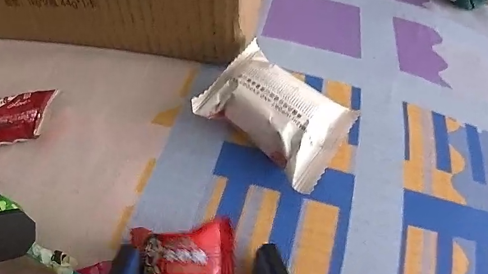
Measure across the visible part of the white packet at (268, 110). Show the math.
True span ≈ 5.8 cm
Edges: (218, 76), (332, 155)
Apparent span = √((332 − 218)² + (155 − 76)²) = 139 px
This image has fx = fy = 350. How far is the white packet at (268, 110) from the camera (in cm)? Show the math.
Depth = focal length × true span / apparent span = 350 × 5.8 / 139 = 14.6 cm
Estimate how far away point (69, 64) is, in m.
0.19
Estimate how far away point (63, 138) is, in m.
0.17
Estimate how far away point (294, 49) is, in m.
0.19
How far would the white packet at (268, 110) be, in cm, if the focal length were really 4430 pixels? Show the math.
Depth = focal length × true span / apparent span = 4430 × 5.8 / 139 = 184.8 cm
